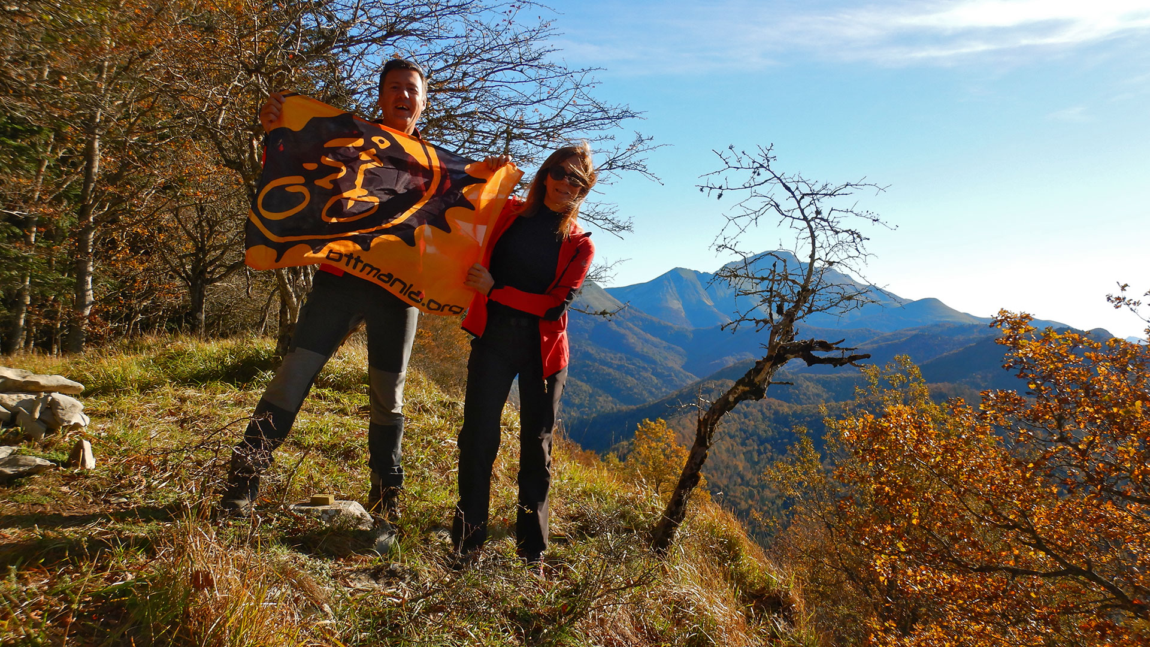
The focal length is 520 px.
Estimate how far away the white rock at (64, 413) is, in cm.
353.9
